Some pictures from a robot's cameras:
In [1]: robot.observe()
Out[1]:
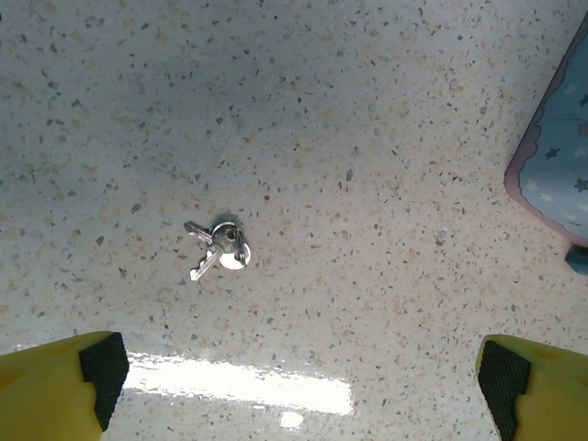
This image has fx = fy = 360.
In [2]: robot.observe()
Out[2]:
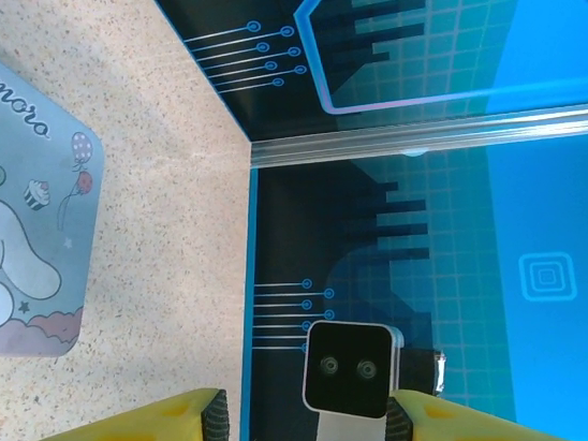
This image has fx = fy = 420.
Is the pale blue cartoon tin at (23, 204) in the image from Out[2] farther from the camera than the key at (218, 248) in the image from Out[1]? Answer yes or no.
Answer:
yes
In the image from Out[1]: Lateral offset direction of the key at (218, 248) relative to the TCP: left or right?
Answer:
left
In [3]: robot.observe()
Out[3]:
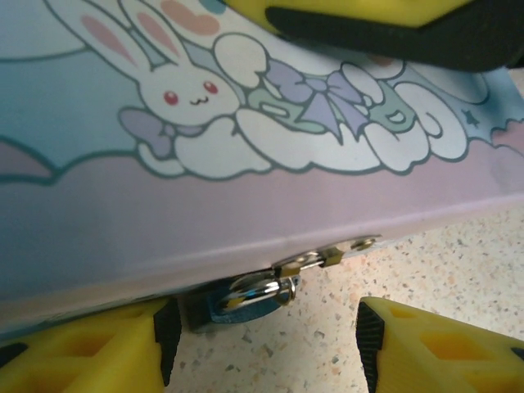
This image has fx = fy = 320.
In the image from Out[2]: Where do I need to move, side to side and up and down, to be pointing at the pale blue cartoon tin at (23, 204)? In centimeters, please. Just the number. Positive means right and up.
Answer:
-13.3, 0.7
